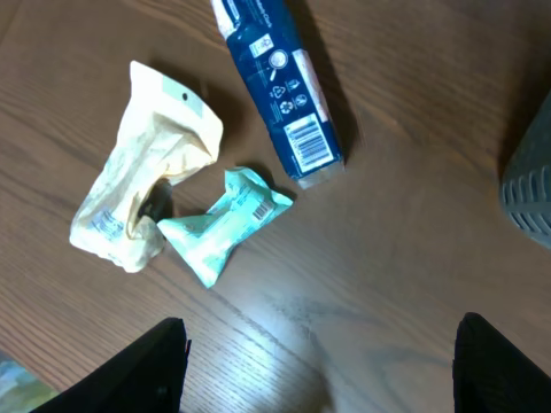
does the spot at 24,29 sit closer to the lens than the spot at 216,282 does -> no
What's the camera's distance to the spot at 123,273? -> about 0.442 metres
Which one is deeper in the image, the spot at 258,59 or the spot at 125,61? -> the spot at 125,61
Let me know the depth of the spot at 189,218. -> about 0.402 metres
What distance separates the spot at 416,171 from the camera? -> about 0.386 metres
